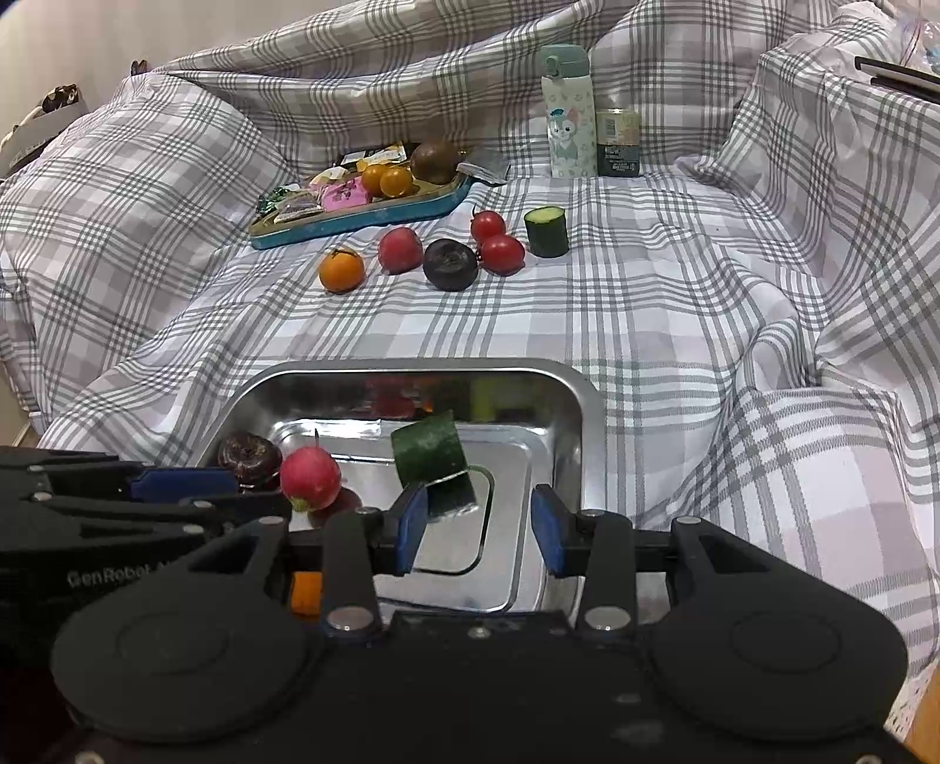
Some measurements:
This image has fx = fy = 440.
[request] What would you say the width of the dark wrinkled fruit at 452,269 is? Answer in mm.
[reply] 45
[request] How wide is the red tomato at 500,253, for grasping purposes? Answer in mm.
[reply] 37
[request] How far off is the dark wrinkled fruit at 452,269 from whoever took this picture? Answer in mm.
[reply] 350
